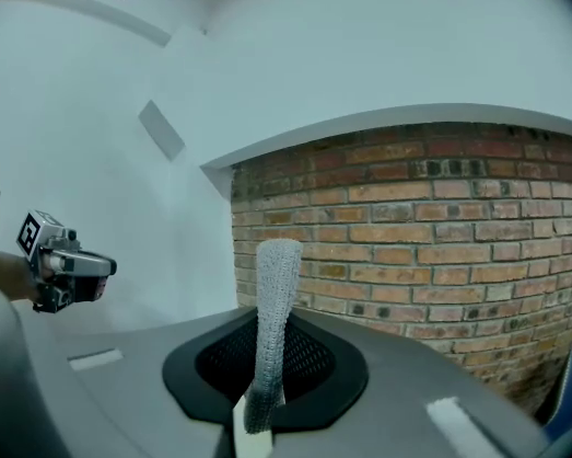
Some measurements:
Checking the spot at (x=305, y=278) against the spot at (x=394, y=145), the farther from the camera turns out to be the spot at (x=305, y=278).
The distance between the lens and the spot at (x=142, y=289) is 0.437 meters.
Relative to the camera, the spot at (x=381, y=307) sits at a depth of 0.436 meters.
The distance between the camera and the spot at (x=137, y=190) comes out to 0.471 meters.
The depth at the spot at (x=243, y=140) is 0.456 meters.
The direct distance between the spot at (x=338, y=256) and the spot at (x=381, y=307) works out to 0.203 meters.
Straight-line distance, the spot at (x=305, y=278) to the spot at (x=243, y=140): 0.489 meters.
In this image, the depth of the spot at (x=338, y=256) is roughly 0.496 meters.
